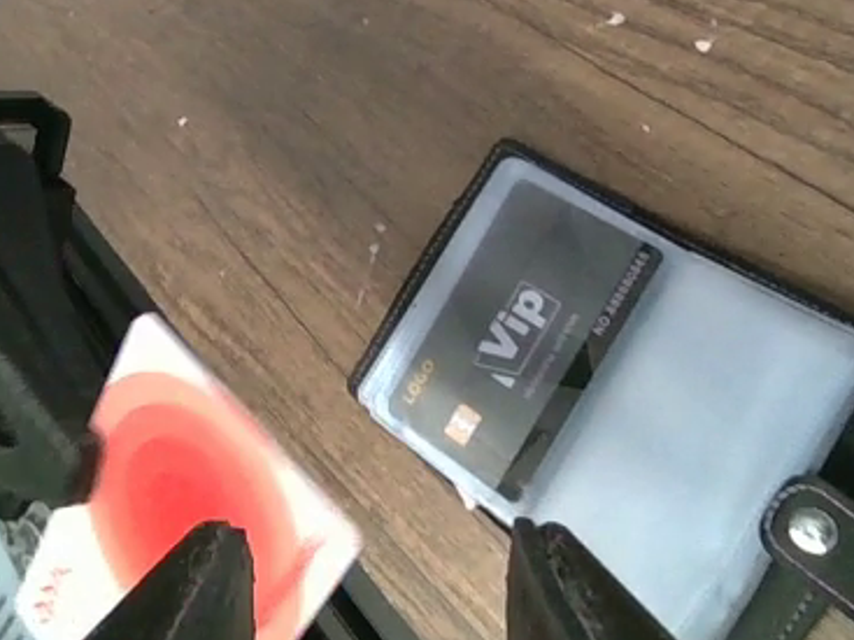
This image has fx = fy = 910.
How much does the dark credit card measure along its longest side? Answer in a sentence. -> The longest side of the dark credit card is approximately 8.5 cm.
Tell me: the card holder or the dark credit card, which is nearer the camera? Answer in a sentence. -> The nearer to the camera, of the card holder and the dark credit card, is the card holder.
